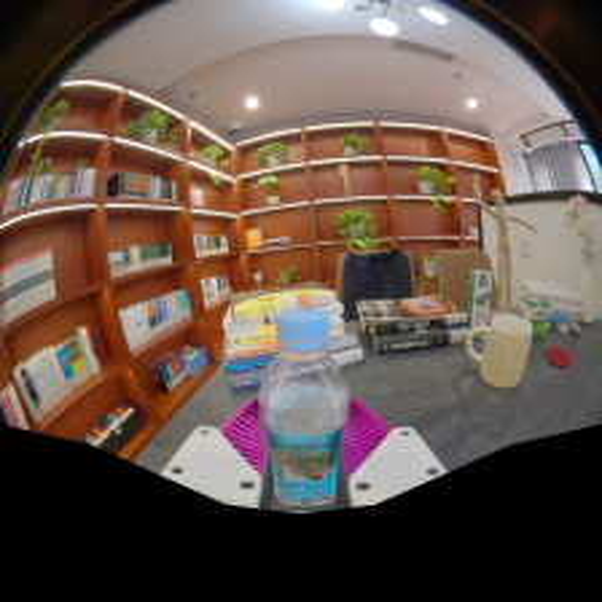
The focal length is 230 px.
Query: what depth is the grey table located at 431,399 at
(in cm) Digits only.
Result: 25.8
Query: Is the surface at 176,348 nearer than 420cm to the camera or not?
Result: yes
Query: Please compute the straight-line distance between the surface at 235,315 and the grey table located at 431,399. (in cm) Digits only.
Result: 35.9
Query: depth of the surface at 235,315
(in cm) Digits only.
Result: 42.9
